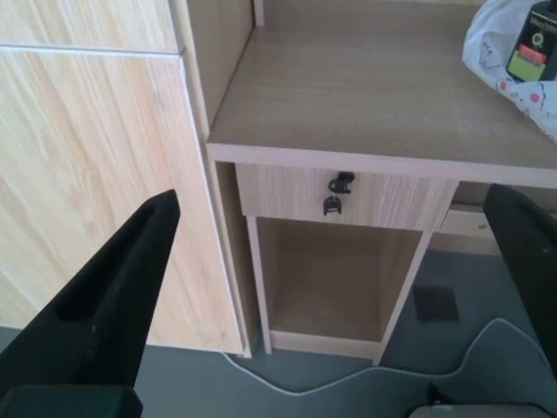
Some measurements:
The spot at pixel (541, 55) has a depth from the camera of 0.538 m.
Along the camera's viewing axis, the spot at pixel (299, 92) is 0.572 m out.
Comparing the spot at pixel (267, 346) with the spot at pixel (192, 97), the object at greater depth is the spot at pixel (267, 346).
Between the spot at pixel (322, 270) and the spot at pixel (381, 91), the distance is 0.597 m.
Of the spot at pixel (340, 373) and the spot at pixel (381, 91), the shallower in depth is the spot at pixel (381, 91).
